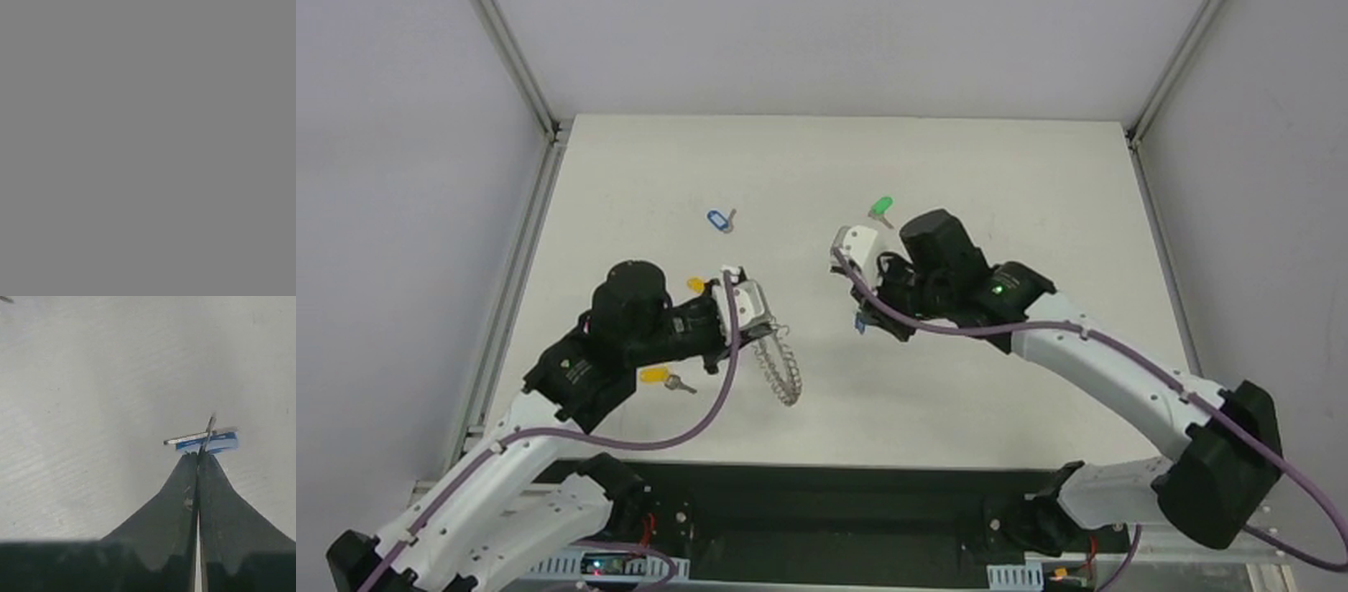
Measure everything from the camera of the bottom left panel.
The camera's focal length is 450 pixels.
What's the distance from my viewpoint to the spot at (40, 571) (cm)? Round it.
about 3 centimeters
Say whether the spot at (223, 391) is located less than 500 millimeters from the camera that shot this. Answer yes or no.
yes
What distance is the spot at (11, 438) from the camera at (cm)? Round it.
about 32 centimeters
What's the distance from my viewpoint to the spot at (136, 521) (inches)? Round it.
about 4 inches
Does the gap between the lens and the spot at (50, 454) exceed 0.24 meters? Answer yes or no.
yes
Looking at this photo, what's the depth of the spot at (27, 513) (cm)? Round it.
about 32 centimeters
